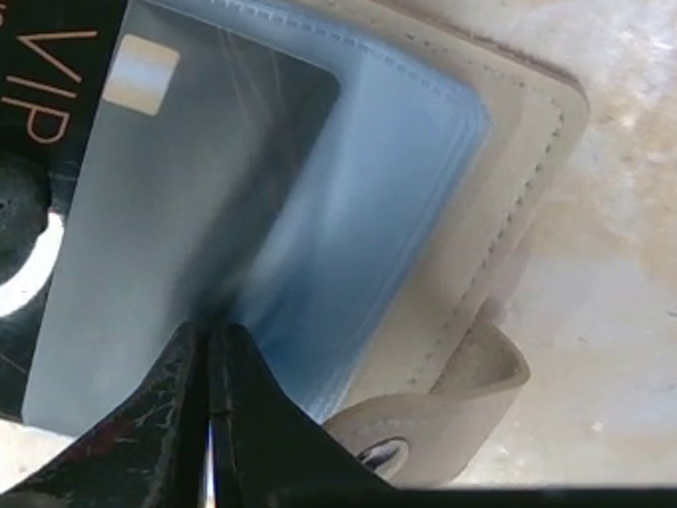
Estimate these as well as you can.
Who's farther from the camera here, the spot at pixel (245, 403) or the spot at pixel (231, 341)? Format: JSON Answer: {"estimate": "spot at pixel (231, 341)"}
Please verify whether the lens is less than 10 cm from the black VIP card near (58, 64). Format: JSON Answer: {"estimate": false}
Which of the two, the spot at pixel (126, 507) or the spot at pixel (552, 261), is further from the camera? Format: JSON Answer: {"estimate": "spot at pixel (552, 261)"}
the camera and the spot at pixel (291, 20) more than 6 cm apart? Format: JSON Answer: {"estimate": true}
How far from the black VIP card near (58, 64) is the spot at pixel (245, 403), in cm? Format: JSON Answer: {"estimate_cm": 5.9}
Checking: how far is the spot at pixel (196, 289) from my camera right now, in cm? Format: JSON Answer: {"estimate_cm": 14.3}
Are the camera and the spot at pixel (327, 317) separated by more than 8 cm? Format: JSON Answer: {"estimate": true}
